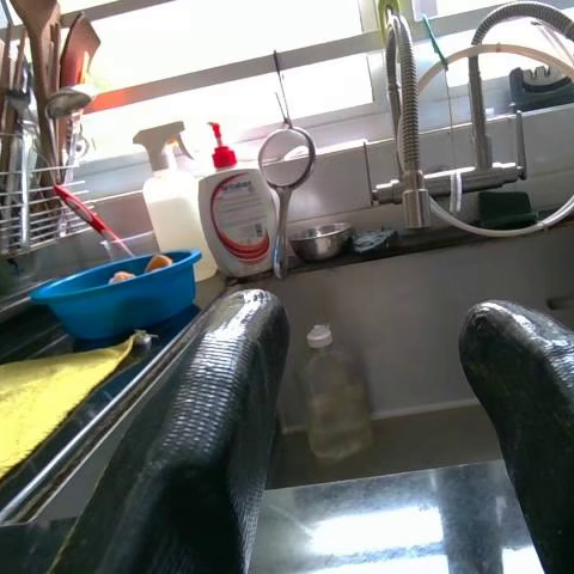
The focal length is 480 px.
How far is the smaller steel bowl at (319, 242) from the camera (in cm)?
61.6
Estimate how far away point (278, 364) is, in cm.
9.5
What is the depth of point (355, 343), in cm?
64.0
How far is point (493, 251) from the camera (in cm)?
59.7
